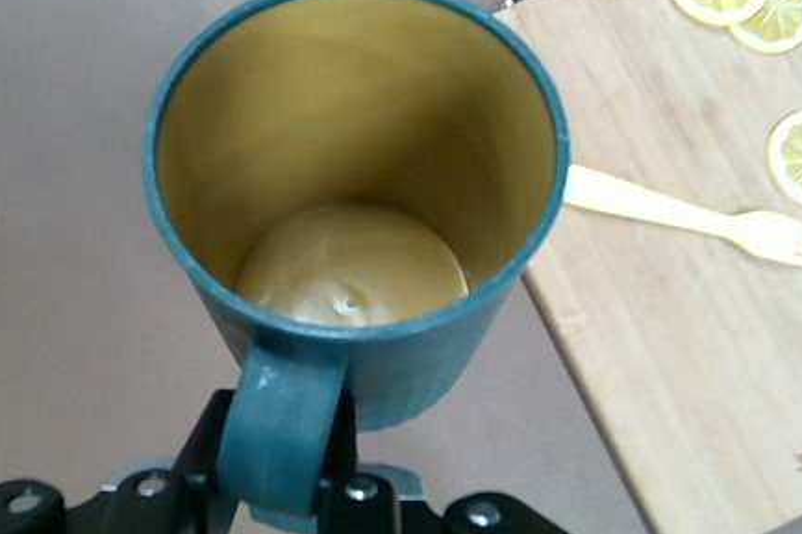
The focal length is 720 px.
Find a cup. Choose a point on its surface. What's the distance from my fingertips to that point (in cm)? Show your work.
Where the fingertips would meet: at (279, 461), depth ≈ 16.4 cm
Cup: at (358, 149), depth ≈ 19.9 cm
Forward = object depth - fingertip depth = 19.9 - 16.4 = 3.5 cm
Right of the fingertips ≈ 2.0 cm
Down from the fingertips ≈ -7.3 cm
Total distance = sqrt(forward^2 + right^2 + down^2) = sqrt(3.5^2 + 2.0^2 + (-7.3)^2) = 8.3 cm
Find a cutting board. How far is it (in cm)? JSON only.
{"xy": [745, 381], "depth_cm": 40.2}
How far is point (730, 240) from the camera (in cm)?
41.0
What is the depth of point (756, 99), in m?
0.427
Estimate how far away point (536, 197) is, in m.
0.145
